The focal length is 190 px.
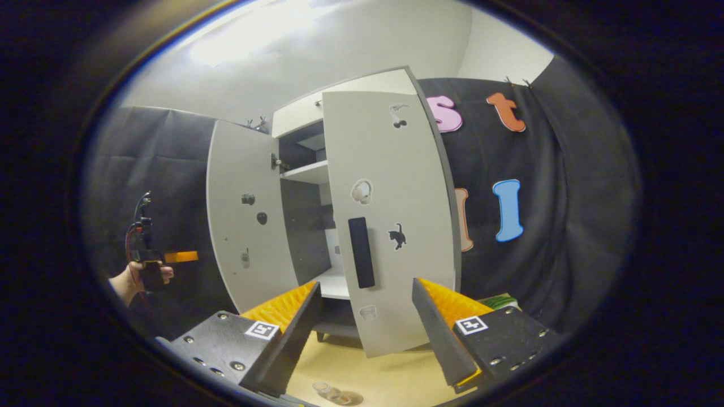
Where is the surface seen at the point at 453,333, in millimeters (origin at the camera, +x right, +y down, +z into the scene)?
(49, 77, 66)

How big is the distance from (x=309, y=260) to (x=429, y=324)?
0.625 meters

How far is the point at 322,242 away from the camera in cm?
76.4

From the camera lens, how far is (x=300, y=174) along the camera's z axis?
1.885 feet

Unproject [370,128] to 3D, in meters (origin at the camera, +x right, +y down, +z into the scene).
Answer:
(0.017, -0.192, 0.349)

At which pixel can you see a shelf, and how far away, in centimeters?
(308, 172), 56.5 centimeters

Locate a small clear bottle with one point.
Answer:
(328, 391)

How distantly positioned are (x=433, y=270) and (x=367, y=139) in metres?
0.353

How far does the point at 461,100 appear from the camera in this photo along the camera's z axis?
665 millimetres

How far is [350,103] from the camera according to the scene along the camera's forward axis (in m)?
0.340

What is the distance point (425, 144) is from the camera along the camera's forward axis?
377mm

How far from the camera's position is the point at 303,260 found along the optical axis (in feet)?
2.017

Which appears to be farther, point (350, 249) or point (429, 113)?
point (429, 113)

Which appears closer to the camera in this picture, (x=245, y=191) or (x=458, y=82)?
(x=245, y=191)

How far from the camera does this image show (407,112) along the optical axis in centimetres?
37.3

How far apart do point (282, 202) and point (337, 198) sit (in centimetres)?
31.0

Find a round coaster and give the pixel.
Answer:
(349, 399)

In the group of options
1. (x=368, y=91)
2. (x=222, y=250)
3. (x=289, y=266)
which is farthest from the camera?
(x=289, y=266)

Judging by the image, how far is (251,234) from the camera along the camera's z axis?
1.354 ft

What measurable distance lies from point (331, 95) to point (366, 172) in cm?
22.2
